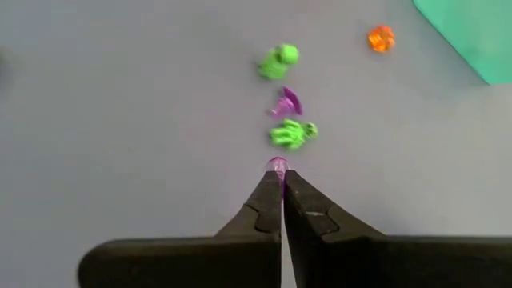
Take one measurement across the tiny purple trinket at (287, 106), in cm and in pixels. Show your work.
Real span ≈ 2.1 cm
Edges: (278, 101), (302, 114)
Span in pixels = √((302 - 278)² + (114 - 101)²) = 27 px
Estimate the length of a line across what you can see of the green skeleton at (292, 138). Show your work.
Real span ≈ 2.2 cm
Edges: (290, 149), (296, 121)
Span in pixels = √((296 - 290)² + (149 - 121)²) = 29 px
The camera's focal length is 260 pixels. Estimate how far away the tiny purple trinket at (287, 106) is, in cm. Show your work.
Distance = focal length · real span / span in pixels = 260 · 2.1 / 27 = 20.2 cm
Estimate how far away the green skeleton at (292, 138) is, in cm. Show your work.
Distance = focal length · real span / span in pixels = 260 · 2.2 / 29 = 19.7 cm
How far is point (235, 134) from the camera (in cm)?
18.3
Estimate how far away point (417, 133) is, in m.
0.27
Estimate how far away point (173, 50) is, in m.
0.17
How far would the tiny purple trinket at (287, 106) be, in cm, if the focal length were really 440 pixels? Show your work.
Distance = focal length · real span / span in pixels = 440 · 2.1 / 27 = 34.2 cm
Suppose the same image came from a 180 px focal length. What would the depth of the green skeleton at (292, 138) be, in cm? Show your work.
Distance = focal length · real span / span in pixels = 180 · 2.2 / 29 = 13.7 cm
